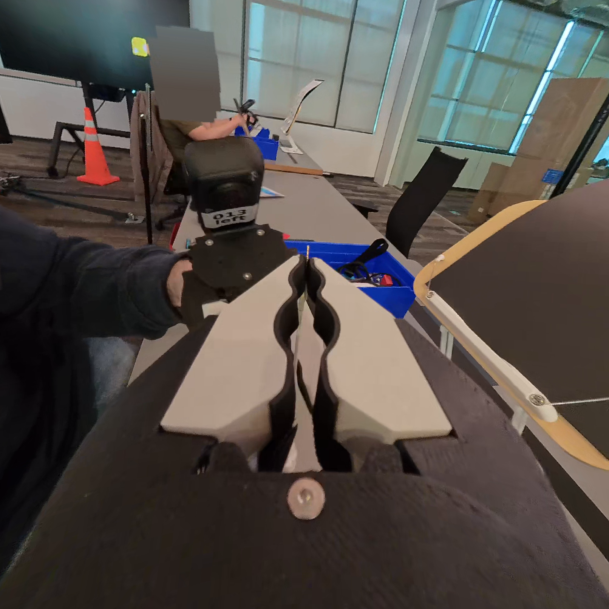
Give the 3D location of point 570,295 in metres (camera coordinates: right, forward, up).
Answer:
(0.312, 0.357, 0.012)

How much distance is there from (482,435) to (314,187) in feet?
5.86

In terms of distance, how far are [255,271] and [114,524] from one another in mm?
187

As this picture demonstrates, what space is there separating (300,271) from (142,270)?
266 mm

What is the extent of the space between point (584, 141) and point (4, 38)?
454.4 cm

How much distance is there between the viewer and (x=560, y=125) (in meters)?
2.95

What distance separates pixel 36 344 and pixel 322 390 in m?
0.49

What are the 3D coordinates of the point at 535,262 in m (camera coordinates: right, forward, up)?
(0.308, 0.403, 0.058)

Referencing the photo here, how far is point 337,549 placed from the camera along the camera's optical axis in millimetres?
46

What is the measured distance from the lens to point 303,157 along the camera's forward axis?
234.2 cm

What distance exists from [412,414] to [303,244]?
69.9 centimetres

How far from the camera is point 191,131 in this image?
1824 millimetres

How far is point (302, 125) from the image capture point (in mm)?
4786

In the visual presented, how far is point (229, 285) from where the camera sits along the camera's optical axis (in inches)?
8.59

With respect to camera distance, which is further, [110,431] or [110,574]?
[110,431]

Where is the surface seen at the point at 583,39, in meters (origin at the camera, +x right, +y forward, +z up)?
(4.080, 4.253, 3.900)

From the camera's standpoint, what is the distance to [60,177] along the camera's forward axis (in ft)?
10.64

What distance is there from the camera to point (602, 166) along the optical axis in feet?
12.85

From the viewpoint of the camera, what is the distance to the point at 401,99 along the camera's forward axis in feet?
15.20
